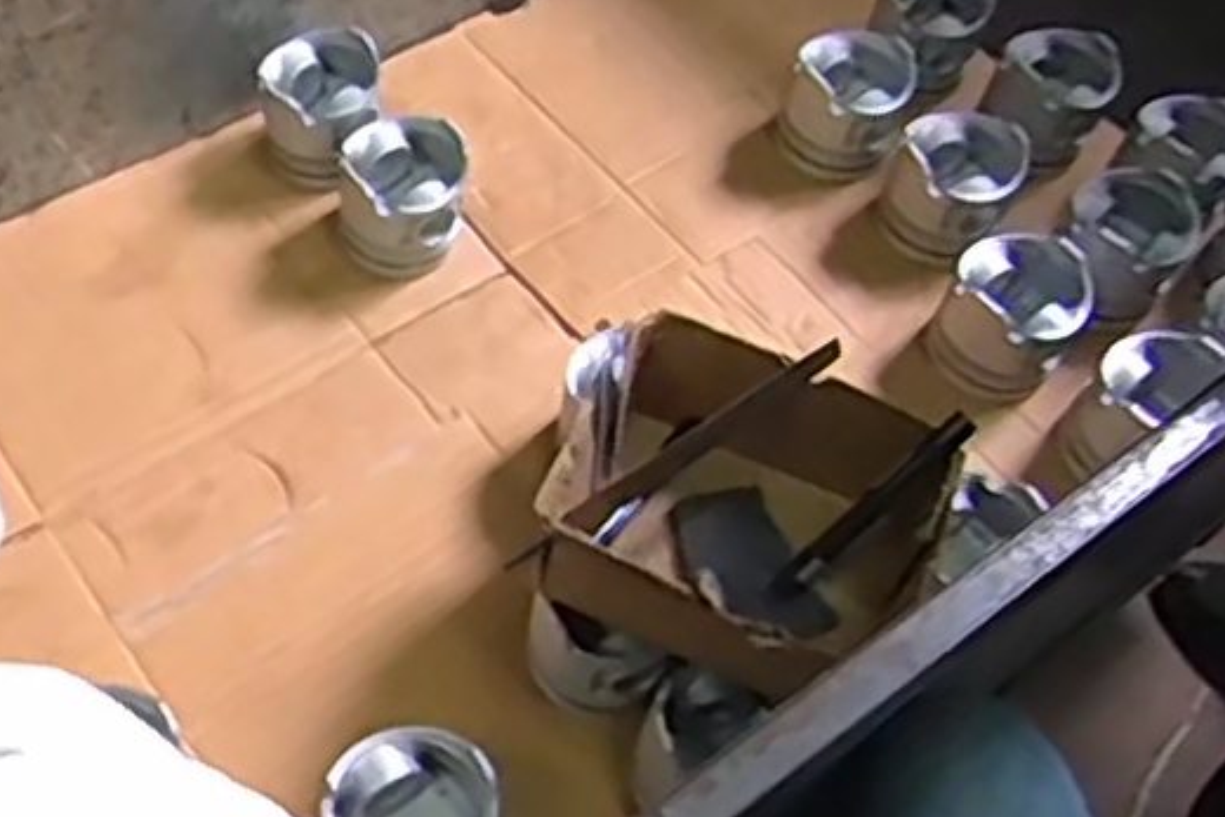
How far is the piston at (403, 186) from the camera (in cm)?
110.7
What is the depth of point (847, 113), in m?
1.15
